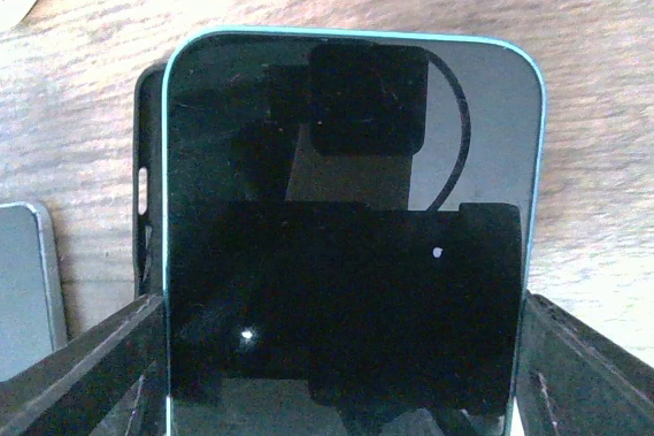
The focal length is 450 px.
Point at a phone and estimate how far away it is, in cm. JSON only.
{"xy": [351, 171], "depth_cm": 8.5}
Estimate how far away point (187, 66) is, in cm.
8.3
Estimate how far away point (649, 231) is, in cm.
13.4
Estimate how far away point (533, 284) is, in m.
0.146
